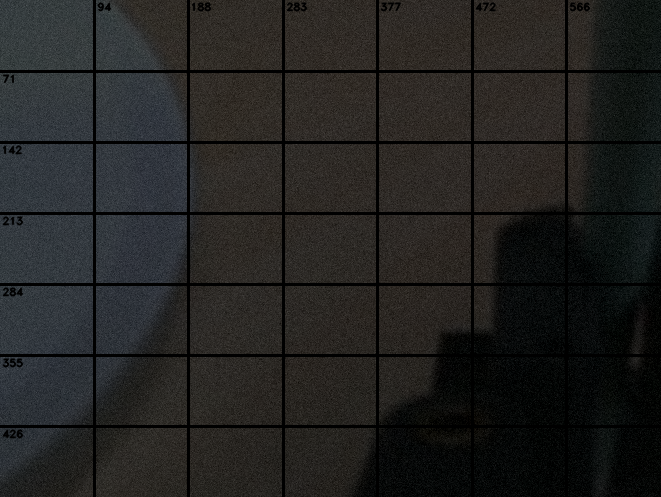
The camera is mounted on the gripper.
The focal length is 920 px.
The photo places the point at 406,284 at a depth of 23cm.
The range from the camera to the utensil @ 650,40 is 8cm.
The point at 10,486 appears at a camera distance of 17cm.
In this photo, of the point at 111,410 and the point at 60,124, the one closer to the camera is the point at 111,410.
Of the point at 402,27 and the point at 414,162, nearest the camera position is the point at 414,162.
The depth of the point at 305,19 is 30cm.
